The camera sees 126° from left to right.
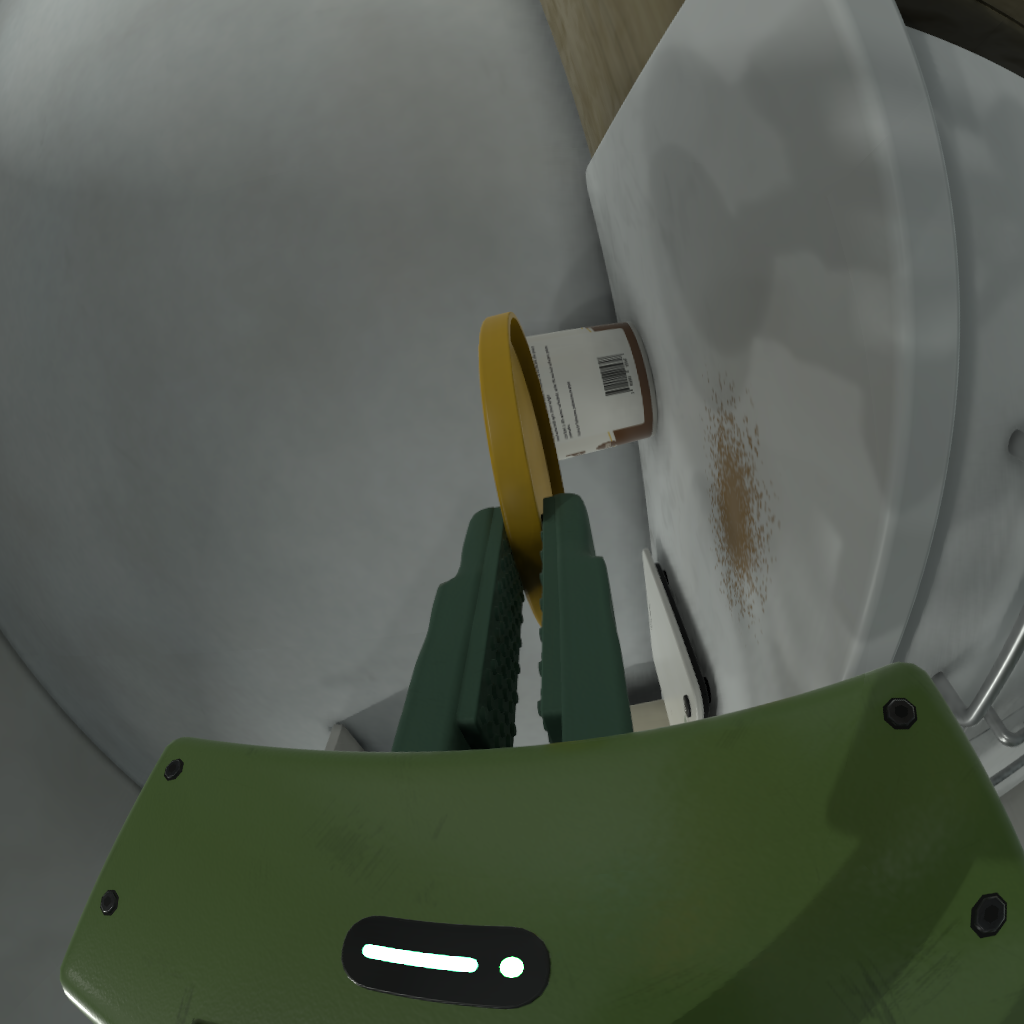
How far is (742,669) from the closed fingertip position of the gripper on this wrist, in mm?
167

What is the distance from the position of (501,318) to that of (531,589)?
80 mm

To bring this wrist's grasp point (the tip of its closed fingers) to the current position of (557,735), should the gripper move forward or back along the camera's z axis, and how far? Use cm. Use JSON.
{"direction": "back", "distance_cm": 7.9}

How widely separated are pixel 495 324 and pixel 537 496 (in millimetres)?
63

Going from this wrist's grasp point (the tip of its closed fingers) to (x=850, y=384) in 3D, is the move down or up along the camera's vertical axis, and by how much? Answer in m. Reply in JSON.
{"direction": "up", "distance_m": 0.029}

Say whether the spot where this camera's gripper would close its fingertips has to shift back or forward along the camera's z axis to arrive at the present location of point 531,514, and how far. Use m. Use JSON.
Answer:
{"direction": "back", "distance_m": 0.034}

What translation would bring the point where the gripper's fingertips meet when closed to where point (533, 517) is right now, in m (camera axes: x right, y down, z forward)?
(-0.002, 0.003, -0.034)

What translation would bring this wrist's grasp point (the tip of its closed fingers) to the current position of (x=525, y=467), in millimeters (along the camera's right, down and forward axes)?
(-4, -8, -36)

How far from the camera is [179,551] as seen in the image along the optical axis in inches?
22.83

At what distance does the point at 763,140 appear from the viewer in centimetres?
8.4

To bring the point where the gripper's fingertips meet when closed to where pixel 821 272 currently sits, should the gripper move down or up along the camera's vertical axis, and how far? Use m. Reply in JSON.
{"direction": "up", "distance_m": 0.056}

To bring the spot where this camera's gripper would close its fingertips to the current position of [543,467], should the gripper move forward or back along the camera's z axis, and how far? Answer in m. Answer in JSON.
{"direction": "forward", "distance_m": 0.060}

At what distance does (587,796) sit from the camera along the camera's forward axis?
0.039m

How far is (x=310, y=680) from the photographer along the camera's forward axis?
69.5 centimetres

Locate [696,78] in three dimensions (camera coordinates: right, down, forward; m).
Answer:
(0.061, -0.142, 0.097)

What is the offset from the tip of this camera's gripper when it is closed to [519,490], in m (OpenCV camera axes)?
(-0.005, -0.003, -0.035)

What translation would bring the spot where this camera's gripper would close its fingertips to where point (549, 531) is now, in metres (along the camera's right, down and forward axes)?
(0.002, 0.007, -0.037)

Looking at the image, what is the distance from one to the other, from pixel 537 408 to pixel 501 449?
107mm

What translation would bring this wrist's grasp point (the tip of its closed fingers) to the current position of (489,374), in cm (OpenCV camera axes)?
(-1.3, -3.3, -3.0)

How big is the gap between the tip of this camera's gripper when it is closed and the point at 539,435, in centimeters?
7.9
